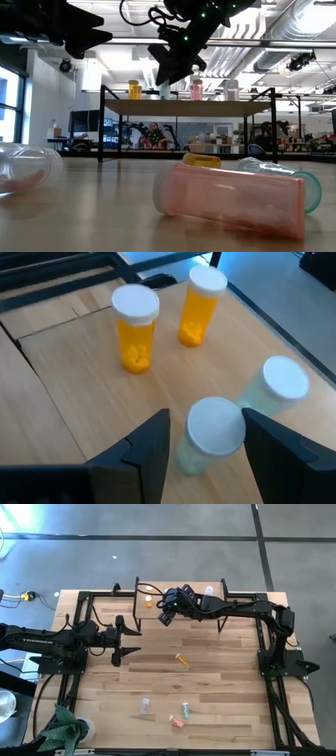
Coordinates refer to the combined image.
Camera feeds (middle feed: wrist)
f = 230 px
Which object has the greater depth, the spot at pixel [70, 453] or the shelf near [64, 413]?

spot at pixel [70, 453]

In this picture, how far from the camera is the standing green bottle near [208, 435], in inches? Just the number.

3.6

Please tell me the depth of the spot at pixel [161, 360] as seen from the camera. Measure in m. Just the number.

0.183

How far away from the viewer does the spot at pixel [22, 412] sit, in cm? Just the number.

29.8

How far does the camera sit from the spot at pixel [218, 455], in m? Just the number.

0.089

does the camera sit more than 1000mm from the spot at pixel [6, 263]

No

